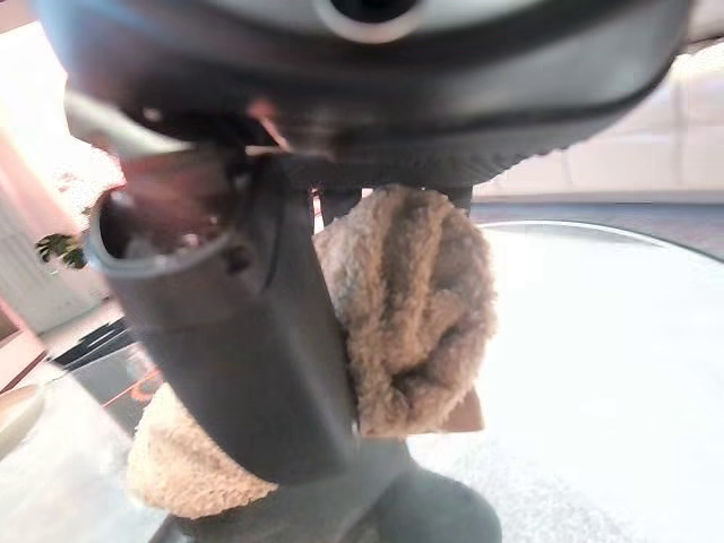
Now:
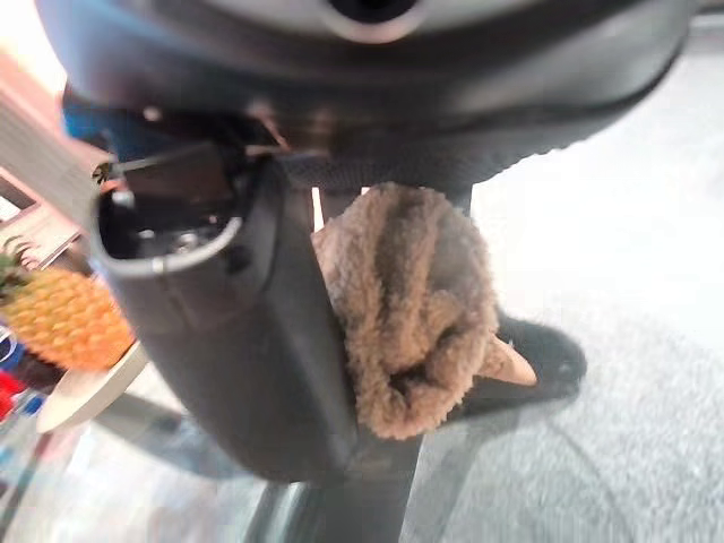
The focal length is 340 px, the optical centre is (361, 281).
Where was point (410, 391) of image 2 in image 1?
moved
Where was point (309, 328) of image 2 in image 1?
on the gripper
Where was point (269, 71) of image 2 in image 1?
on the gripper
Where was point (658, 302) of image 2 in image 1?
[589, 479]
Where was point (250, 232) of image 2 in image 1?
on the gripper
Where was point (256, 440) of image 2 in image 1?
on the gripper
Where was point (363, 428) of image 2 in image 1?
moved
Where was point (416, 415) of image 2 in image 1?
moved
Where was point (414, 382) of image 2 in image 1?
moved
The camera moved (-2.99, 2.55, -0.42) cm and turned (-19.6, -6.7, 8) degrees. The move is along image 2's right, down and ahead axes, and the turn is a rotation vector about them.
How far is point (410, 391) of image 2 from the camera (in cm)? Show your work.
Same point in image 1: it moved, so can't triangulate
Depth by eye ≈ 8.0 cm
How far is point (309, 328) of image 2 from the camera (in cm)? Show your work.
Same point in image 1: it moves with the camera, so can't triangulate
Depth by eye ≈ 6.5 cm
